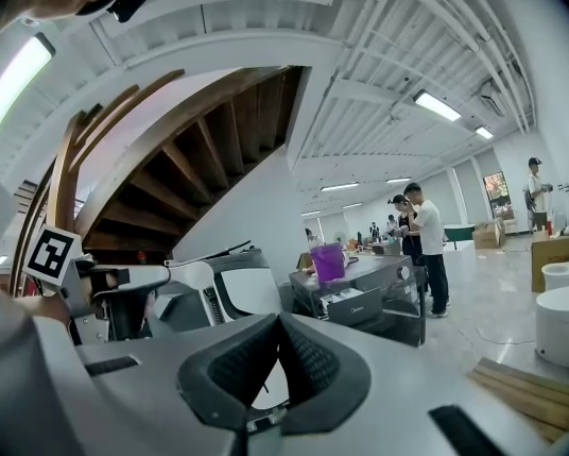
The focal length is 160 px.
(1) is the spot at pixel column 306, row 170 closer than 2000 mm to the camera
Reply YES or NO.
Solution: NO
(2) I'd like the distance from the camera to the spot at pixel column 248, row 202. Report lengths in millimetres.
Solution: About 2092 mm from the camera.
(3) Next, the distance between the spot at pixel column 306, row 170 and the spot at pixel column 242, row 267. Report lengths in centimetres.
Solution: It comes to 319.2 cm.
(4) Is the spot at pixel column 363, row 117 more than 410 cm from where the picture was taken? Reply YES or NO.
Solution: NO
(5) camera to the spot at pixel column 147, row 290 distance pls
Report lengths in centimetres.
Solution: It's roughly 16.9 cm from the lens.
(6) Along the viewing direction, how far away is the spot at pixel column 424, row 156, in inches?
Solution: It's 142.6 in away.
